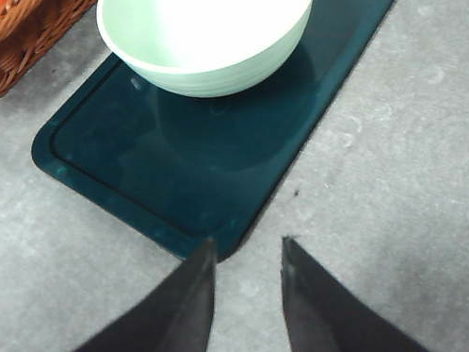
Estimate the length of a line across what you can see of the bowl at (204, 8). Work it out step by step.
Physical span ≈ 12.5 cm
Edges: (97, 10), (310, 10)
Apparent span = 310 - 97 = 213 px
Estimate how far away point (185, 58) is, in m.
0.30
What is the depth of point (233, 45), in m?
0.30
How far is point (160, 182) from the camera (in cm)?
26.0
